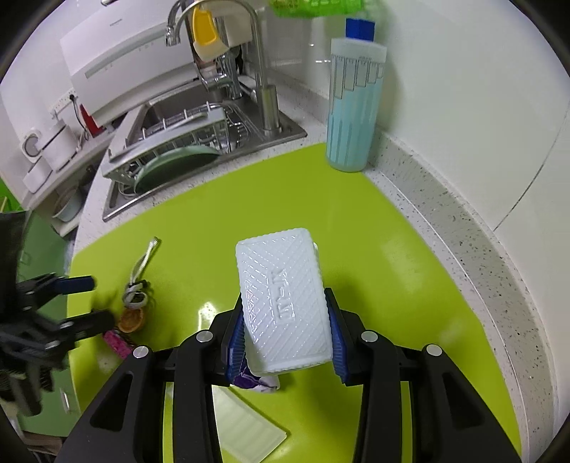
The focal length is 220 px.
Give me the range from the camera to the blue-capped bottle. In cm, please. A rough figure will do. 20 cm or so.
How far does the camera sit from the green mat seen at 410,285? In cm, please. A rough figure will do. 20 cm.
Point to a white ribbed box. 281,296
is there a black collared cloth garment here No
